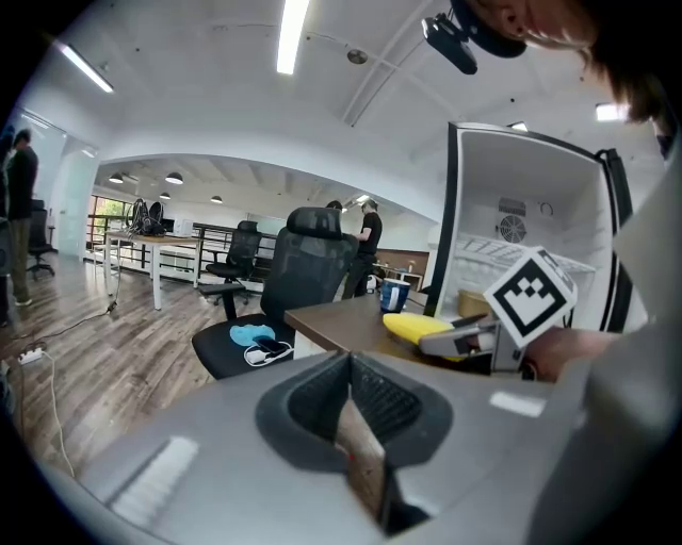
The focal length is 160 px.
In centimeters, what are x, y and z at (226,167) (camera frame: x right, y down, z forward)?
(-255.9, -225.8, 264.8)

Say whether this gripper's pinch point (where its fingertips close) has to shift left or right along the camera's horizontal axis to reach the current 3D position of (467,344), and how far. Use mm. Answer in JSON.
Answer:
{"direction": "right", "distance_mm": 130}

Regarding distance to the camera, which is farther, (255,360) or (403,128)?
(403,128)

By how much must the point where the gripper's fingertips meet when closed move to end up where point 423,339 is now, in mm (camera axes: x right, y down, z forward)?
(101, 40, 92)

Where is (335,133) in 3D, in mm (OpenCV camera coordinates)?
(-180, -2529, 2399)

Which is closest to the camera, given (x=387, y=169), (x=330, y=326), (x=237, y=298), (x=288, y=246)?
(x=330, y=326)

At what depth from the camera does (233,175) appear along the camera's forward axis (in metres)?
2.959

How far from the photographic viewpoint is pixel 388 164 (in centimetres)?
287.9

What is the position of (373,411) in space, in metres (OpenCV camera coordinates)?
(0.017, 0.085, 0.078)

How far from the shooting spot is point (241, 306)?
1.842 meters

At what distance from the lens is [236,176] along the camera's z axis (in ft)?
9.922

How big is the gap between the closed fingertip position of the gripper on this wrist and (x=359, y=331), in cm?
20.5

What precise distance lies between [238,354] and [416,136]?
3.818 meters

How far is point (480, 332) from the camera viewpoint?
0.454ft

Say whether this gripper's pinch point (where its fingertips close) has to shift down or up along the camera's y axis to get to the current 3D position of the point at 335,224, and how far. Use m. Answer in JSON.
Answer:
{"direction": "up", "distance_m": 0.301}

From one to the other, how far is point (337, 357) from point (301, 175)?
10.149 feet

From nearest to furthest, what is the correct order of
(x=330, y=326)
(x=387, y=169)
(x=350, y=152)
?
1. (x=330, y=326)
2. (x=350, y=152)
3. (x=387, y=169)

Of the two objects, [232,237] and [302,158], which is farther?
[302,158]

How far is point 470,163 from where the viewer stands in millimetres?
309

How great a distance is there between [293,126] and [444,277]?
3.310 meters

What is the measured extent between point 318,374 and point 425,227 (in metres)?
4.531

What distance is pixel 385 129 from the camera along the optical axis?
2.360m

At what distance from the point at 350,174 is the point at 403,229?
90.27 inches

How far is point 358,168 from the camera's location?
2.704m

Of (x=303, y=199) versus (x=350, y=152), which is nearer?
(x=350, y=152)

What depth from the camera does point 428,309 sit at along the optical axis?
29.0 centimetres

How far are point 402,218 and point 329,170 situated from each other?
8.465 feet
